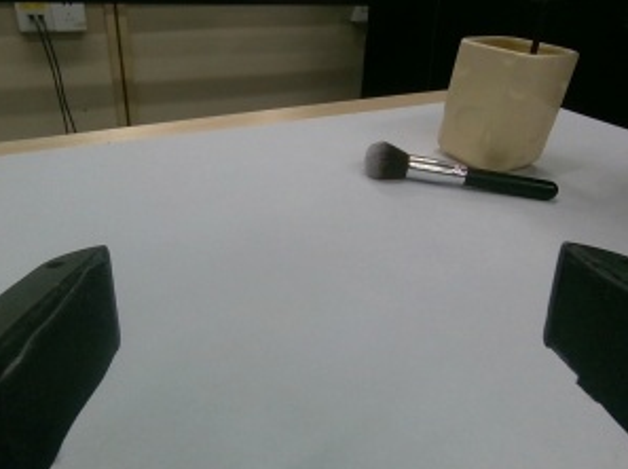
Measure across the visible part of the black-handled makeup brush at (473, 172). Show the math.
True span ≈ 15.9 cm
Edges: (367, 159), (552, 182)
Span in the image = √((552 - 367)² + (182 - 159)²) = 186 px
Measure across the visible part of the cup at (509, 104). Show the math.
True span ≈ 9.4 cm
Edges: (450, 90), (554, 116)
Span in the image = √((554 - 450)² + (116 - 90)²) = 107 px
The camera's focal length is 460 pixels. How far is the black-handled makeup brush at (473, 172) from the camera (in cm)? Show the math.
Distance from the camera = focal length × true span / span in the image = 460 × 15.9 / 186 = 39.3 cm
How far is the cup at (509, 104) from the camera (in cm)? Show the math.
Distance from the camera = focal length × true span / span in the image = 460 × 9.4 / 107 = 40.4 cm
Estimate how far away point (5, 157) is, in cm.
39.3
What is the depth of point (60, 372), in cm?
6.8
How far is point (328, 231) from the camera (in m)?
0.329
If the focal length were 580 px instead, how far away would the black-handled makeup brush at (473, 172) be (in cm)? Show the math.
Distance from the camera = focal length × true span / span in the image = 580 × 15.9 / 186 = 49.6 cm
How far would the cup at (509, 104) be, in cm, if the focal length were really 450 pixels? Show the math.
Distance from the camera = focal length × true span / span in the image = 450 × 9.4 / 107 = 39.5 cm
